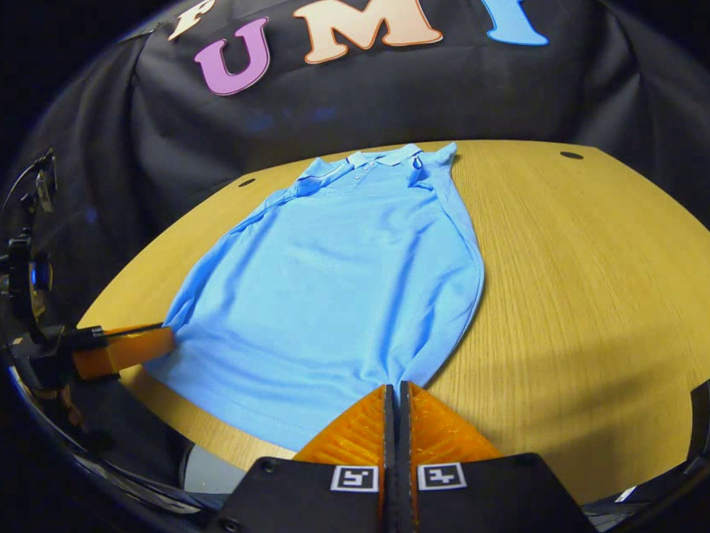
Question: If I'm looking through this camera, how far away is point (484, 238)? Report lengths in mm.
Answer: Approx. 250 mm

Question: need distance point (292, 380) to point (484, 238)
Report lengths in mm.
Answer: Approx. 230 mm

Question: Need the closer of point (533, 126) and point (292, 380) to the camera.
Answer: Point (292, 380)

Question: What depth would a depth sensor at the camera report for point (445, 385)? Report lengths in mm.
Answer: Approx. 146 mm

